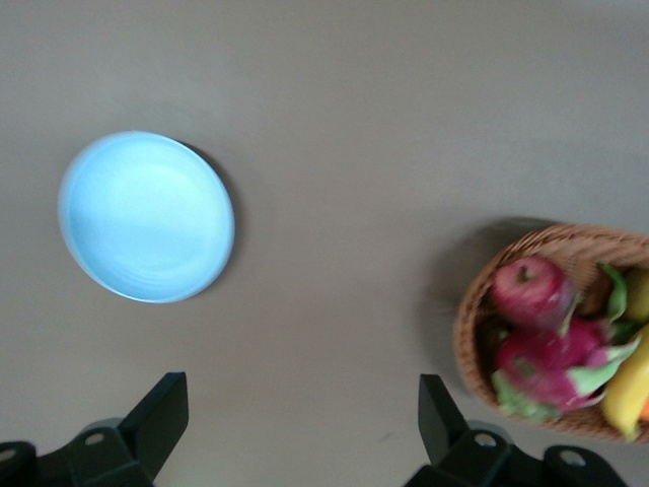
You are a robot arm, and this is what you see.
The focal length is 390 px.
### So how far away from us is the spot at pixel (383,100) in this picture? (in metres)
0.445 metres

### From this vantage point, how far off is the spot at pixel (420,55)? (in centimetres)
43.4 centimetres

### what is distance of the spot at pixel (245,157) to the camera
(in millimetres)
459 millimetres

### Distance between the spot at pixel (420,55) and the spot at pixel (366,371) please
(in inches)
15.3 inches

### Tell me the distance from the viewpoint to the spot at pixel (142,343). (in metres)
0.511 metres

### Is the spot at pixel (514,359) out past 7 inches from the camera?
yes

